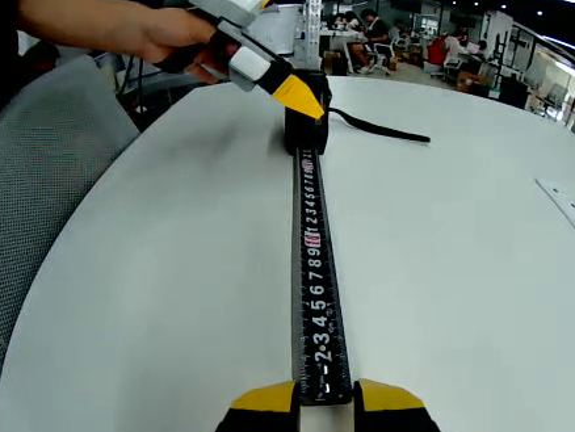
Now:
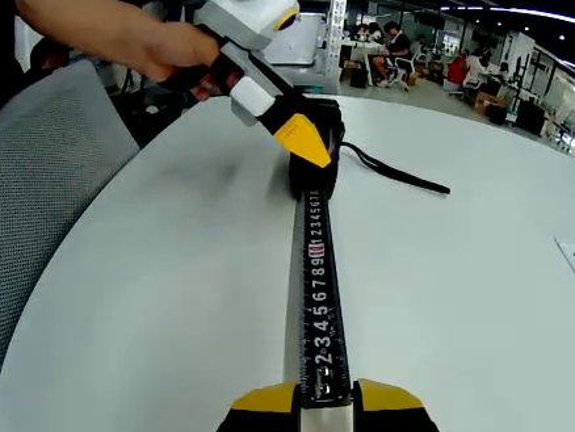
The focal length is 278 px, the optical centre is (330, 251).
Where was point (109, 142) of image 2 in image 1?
[111, 129]
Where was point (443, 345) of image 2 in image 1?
[442, 256]
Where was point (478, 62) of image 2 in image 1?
[457, 42]
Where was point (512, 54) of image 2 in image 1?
[491, 32]
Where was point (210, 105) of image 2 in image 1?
[203, 92]
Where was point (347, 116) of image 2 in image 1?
[333, 86]
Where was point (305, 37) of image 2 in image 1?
[284, 28]
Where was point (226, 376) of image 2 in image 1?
[243, 293]
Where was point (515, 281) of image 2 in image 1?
[503, 210]
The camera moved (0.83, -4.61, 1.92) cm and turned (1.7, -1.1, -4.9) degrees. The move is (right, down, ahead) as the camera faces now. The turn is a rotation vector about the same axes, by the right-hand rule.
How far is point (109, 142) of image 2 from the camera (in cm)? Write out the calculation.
In image 1: (111, 129)
Lens distortion: too large to triangulate
Depth by eye ≈ 28.4 cm
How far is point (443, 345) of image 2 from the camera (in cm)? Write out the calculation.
In image 1: (442, 256)
Lens distortion: too large to triangulate
Depth by eye ≈ 16.5 cm
